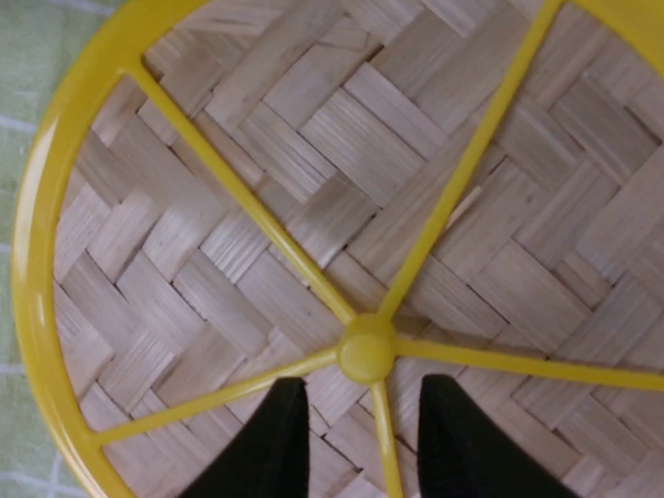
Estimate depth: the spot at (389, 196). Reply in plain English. Depth: 0.163 meters.
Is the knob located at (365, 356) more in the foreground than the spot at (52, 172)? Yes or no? yes
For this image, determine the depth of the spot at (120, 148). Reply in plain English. 0.177 meters.
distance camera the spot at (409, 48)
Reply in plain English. I'd say 0.162 meters.
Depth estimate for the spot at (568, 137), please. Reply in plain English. It's roughly 0.160 meters from the lens.
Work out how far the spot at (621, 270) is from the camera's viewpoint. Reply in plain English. 0.163 meters.
